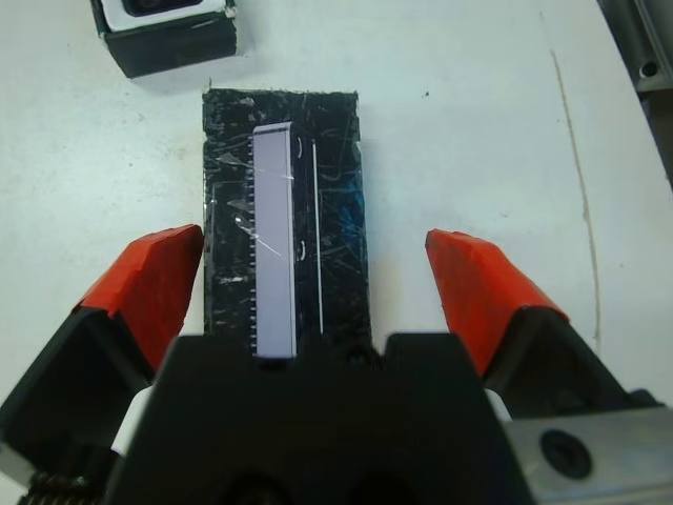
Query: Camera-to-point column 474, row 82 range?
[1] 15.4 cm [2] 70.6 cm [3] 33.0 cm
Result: [1]
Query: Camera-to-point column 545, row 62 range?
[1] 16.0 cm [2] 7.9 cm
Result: [1]
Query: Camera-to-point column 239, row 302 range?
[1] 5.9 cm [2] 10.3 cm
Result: [2]
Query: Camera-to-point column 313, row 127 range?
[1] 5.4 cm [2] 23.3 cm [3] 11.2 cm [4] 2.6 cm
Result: [3]
